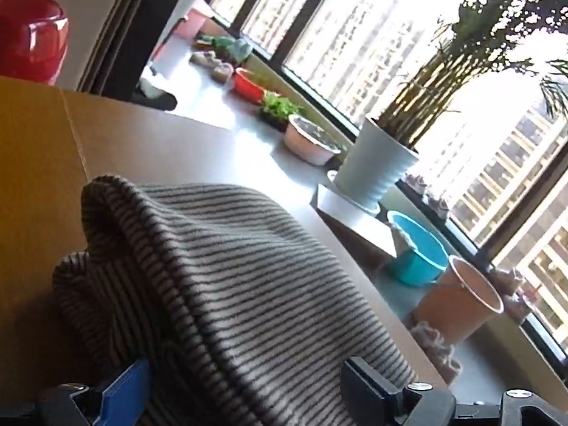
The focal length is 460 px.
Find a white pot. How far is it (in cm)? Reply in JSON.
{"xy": [379, 159], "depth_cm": 196.6}
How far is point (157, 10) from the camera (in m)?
1.32
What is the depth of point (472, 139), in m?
2.00
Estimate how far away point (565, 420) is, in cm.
7.4
